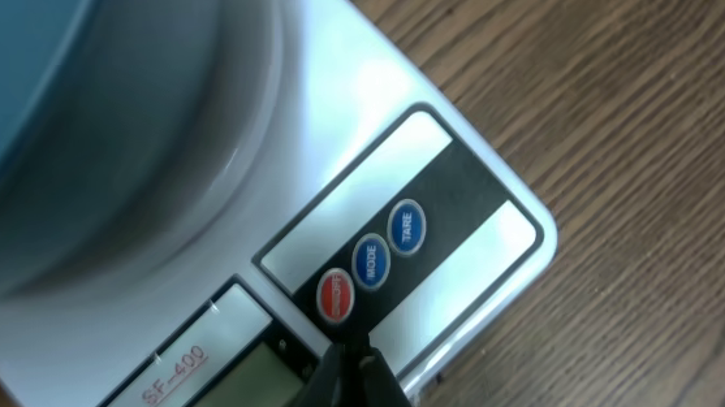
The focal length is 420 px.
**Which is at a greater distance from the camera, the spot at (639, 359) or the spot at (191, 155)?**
spot at (639, 359)

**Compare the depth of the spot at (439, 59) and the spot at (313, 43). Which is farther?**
spot at (439, 59)

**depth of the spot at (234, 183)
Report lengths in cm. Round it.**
12

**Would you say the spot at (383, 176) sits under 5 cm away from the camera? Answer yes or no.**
no

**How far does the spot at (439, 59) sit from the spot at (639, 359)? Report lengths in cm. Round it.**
12

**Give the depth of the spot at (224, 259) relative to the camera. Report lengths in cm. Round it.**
12

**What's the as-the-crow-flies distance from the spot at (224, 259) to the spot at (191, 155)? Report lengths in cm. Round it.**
3

